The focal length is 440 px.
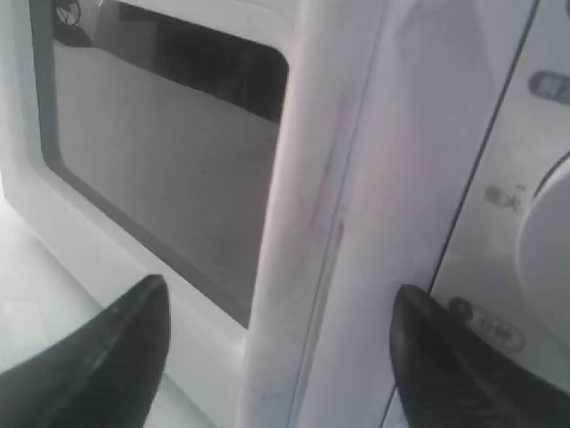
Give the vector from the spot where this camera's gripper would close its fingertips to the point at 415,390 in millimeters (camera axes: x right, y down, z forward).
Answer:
(29, 10, -23)

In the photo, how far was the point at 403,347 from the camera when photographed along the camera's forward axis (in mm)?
104

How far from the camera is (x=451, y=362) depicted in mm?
82

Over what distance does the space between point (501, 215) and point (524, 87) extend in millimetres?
28

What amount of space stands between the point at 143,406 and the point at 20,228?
0.33m

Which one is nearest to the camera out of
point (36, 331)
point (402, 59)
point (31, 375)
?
point (31, 375)

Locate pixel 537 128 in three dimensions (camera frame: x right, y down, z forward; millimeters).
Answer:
(51, -14, 90)

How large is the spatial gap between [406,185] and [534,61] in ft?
0.12

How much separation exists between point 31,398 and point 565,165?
3.97 inches

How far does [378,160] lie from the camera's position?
105 mm

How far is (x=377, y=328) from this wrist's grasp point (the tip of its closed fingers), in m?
0.03

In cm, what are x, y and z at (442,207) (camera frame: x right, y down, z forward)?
(3.9, 0.3, 10.8)

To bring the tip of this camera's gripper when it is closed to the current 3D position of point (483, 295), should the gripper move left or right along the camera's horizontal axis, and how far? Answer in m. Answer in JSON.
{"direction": "right", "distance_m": 0.048}

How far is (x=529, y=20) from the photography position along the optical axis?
8.7cm

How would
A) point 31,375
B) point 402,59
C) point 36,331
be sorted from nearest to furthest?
point 31,375
point 402,59
point 36,331

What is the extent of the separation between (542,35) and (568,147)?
0.88 inches

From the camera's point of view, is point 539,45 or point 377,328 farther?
point 377,328

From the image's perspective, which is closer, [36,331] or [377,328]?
[377,328]

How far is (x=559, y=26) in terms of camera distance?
84 mm

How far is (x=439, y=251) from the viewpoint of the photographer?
4.43 inches

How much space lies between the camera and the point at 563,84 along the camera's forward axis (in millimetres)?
85

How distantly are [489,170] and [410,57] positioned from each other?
0.03m

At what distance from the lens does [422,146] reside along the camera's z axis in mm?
103

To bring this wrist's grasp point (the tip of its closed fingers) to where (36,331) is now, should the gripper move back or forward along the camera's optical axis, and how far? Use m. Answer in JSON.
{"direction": "forward", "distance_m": 0.160}

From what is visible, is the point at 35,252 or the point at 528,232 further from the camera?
the point at 35,252

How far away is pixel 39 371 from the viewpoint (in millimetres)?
71

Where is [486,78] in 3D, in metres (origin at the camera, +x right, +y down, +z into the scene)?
(0.043, -0.025, 0.095)
